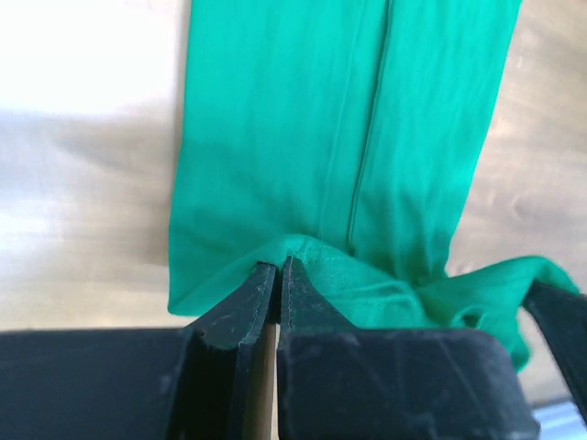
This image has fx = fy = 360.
Prompt: Tell me how far into the scene the spot at (x=563, y=400) sits, measured from the camera.
1: 34.0 centimetres 2: 50.9 centimetres
Response: 2

Prompt: Depth-wise, which is further back, the spot at (x=94, y=51) or the spot at (x=403, y=140)?
1: the spot at (x=403, y=140) 2: the spot at (x=94, y=51)
Response: 1

Prompt: Measure how far the spot at (x=563, y=67) and the spot at (x=94, y=51) are from each other.
1: 64.3 centimetres 2: 22.7 centimetres 3: 38.3 centimetres
Response: 3

Prompt: Estimate how far from the lens the spot at (x=225, y=90) is.
1: 20.9 centimetres 2: 10.6 centimetres 3: 41.4 centimetres 4: 82.1 centimetres
Response: 1

